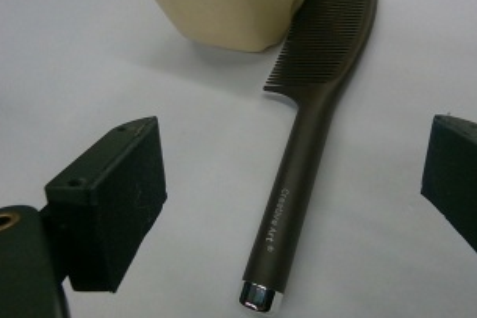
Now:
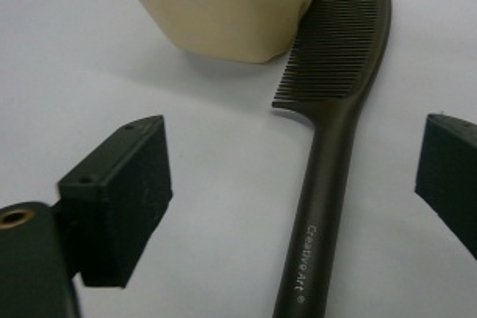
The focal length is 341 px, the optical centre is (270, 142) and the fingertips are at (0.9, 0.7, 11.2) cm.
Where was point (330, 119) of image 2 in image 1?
[311, 101]
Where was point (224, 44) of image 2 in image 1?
[223, 35]
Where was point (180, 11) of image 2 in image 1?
[185, 4]
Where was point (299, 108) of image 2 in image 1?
[286, 92]
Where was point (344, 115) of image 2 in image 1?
[325, 97]
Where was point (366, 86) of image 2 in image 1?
[347, 73]
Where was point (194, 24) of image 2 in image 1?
[197, 15]
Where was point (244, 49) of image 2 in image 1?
[241, 39]
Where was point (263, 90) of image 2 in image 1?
[257, 76]
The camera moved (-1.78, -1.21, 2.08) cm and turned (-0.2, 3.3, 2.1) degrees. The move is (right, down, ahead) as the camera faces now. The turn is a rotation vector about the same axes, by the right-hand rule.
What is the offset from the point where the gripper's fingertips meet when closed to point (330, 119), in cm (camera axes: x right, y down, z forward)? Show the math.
Match in image 1: (311, 101)
Lens distortion: small
With the camera's turn undone = (311, 101) rotated by (0.2, -3.3, -2.1) degrees = (290, 99)
Parallax in x = 290 - 330 = -40 px
Pixels from centre = 290 - 270 = 20 px
Depth = (focal length × move right - pixels from centre × move ahead) / parallax = (341 × (-1.78) - 20 × 2.08) / (-40) = (-606.98 - 41.6) / (-40) = -648.58 / (-40) = 16.2 cm
Right of the camera = (x - centre x) × depth / focal length = (330 - 270) × 16.2 / 341 = 2.9 cm
Down from the camera = (y - centre y) × depth / focal length = (119 - 142) × 16.2 / 341 = -1.1 cm
Offset = (right, down, depth) - fingertips = (2.9, -1.1, 16.2) - (0.9, 0.7, 11.2) = (2.0, -1.8, 5.0) cm
Between the fingers? no
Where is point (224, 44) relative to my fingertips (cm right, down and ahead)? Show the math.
Match in image 1: (223, 35)
Lens distortion: small
With the camera's turn undone = (223, 35) rotated by (0.2, -3.3, -2.1) degrees = (199, 35)
Parallax in x = 199 - 224 = -25 px
Pixels from centre = 199 - 270 = -71 px
Depth = (focal length × move right - pixels from centre × move ahead) / parallax = (341 × (-1.78) - (-71) × 2.08) / (-25) = (-606.98 - (-147.68)) / (-25) = -459.3 / (-25) = 18.4 cm
Right of the camera = (x - centre x) × depth / focal length = (224 - 270) × 18.4 / 341 = -2.5 cm
Down from the camera = (y - centre y) × depth / focal length = (44 - 142) × 18.4 / 341 = -5.3 cm
Offset = (right, down, depth) - fingertips = (-2.5, -5.3, 18.4) - (0.9, 0.7, 11.2) = (-3.4, -6.0, 7.2) cm
Between the fingers? no
